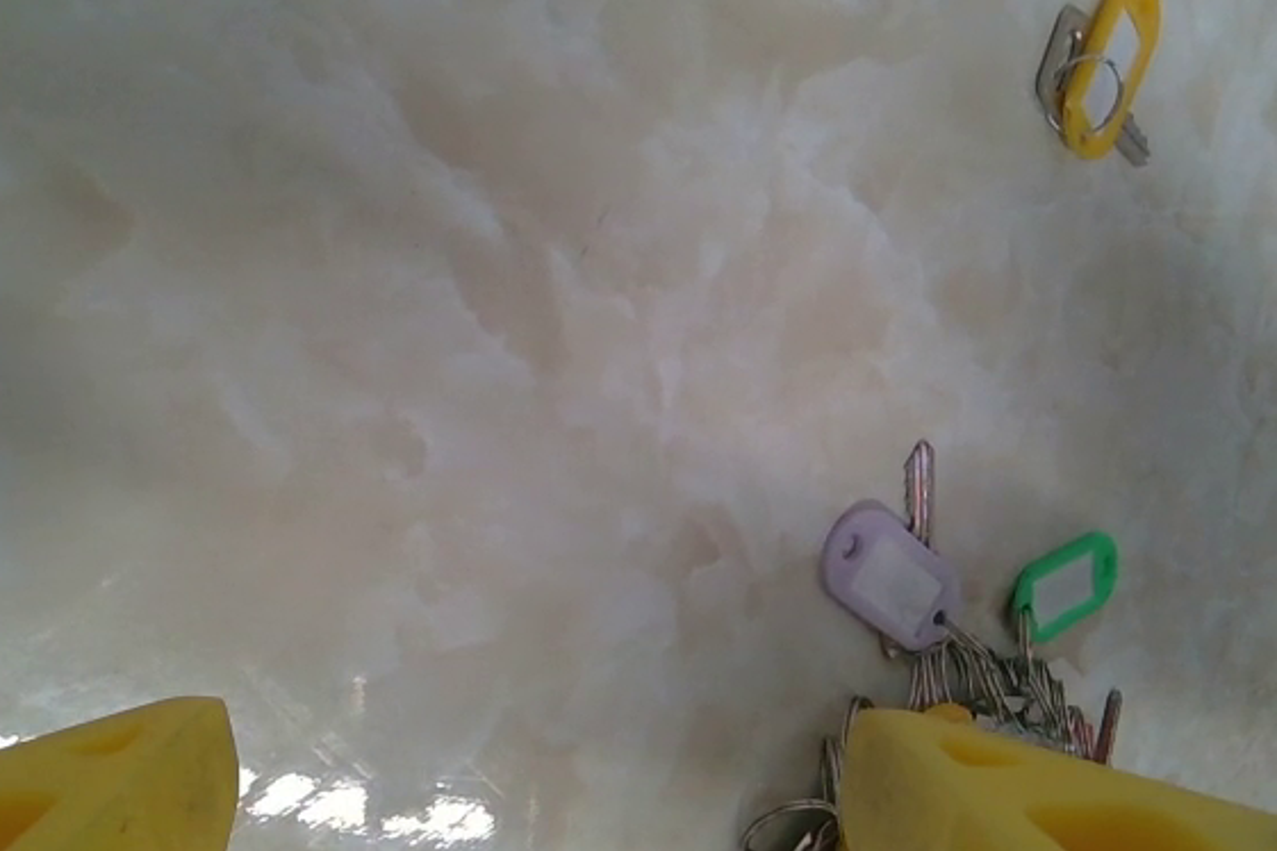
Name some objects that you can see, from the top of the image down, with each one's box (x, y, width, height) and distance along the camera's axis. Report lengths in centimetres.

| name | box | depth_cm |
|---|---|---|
| key with purple tag | [822, 441, 139, 210] | 20.5 |
| key with green tag | [1013, 532, 105, 112] | 24.7 |

